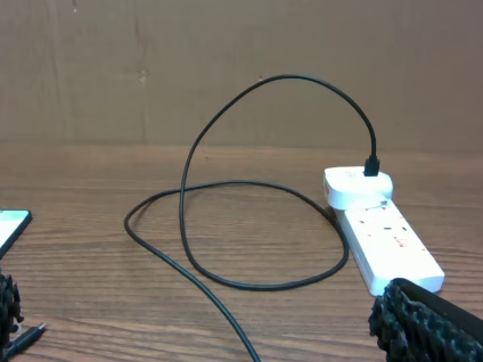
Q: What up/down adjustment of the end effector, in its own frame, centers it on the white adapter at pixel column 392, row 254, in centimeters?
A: Down: 14.7 centimetres
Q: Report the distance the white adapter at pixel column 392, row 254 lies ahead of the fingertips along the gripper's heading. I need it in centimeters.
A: 20.0 centimetres
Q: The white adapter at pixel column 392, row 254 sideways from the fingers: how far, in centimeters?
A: Right: 17.0 centimetres
